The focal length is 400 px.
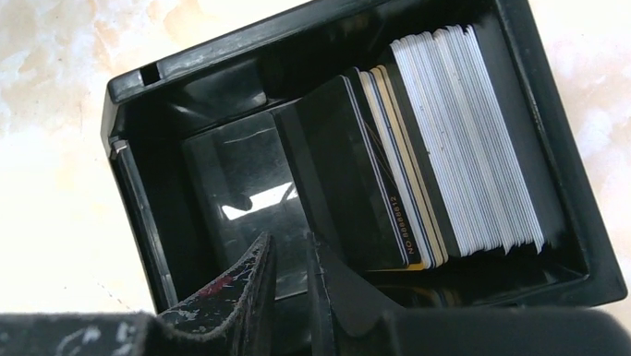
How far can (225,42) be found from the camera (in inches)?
5.30

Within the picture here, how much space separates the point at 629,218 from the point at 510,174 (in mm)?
94

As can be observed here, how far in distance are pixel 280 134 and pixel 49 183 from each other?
143 millimetres

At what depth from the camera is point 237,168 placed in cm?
21.4

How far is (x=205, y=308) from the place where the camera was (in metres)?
0.08

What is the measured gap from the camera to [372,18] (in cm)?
13.7

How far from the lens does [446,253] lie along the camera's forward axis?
0.16m

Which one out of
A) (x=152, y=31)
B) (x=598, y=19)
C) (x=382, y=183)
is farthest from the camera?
(x=152, y=31)

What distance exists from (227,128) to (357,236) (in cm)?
9.0

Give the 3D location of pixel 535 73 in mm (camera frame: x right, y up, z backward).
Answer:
(68, 32, -124)

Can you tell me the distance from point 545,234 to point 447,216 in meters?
0.03

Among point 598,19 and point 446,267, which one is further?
point 598,19

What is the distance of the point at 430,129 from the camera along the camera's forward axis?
14.9cm

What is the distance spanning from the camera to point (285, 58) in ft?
0.48

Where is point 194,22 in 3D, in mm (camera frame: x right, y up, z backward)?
(-67, 86, -218)

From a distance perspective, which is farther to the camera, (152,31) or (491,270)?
(152,31)

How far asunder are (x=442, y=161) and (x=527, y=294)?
0.05 meters

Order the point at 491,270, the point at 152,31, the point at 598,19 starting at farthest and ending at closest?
the point at 152,31 > the point at 598,19 > the point at 491,270

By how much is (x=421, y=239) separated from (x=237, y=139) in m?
0.11

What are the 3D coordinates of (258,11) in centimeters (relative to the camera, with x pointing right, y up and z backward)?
(-3.1, 8.9, -21.4)

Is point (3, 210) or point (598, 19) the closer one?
point (598, 19)

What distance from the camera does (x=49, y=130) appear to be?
23.0cm

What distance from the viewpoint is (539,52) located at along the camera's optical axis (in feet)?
0.41
